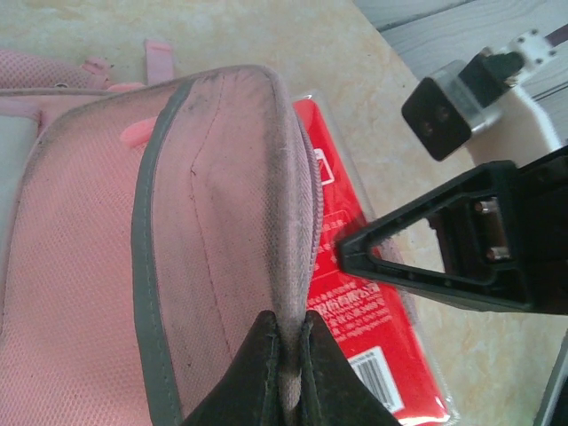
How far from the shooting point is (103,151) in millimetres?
232

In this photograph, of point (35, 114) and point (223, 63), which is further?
point (223, 63)

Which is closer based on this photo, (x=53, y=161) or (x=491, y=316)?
(x=53, y=161)

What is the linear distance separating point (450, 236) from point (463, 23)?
484 mm

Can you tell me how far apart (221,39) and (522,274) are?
395 millimetres

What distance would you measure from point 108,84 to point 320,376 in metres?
0.349

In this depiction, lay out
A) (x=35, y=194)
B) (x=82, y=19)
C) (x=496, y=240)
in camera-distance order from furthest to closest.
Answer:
1. (x=82, y=19)
2. (x=35, y=194)
3. (x=496, y=240)

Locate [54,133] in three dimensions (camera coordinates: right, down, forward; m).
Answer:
(-0.164, -0.057, 0.248)

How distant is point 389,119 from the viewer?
1.593 ft

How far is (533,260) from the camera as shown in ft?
0.452

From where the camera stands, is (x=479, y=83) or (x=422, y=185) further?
(x=422, y=185)

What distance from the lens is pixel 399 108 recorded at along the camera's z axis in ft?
1.651

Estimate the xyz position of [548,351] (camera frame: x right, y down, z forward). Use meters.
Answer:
(0.349, 0.181, 0.450)

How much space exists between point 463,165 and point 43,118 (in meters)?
0.520

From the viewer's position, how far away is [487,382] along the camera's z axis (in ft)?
1.289

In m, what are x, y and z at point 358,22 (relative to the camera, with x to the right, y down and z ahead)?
(0.116, -0.289, 0.525)

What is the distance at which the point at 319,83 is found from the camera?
454 mm

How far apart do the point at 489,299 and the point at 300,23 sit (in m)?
0.447

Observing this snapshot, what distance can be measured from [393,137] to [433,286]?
1.221ft

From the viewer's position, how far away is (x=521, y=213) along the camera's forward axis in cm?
14.2

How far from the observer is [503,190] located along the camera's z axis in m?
0.141

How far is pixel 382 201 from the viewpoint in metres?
0.426

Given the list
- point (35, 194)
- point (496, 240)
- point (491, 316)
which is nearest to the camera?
point (496, 240)
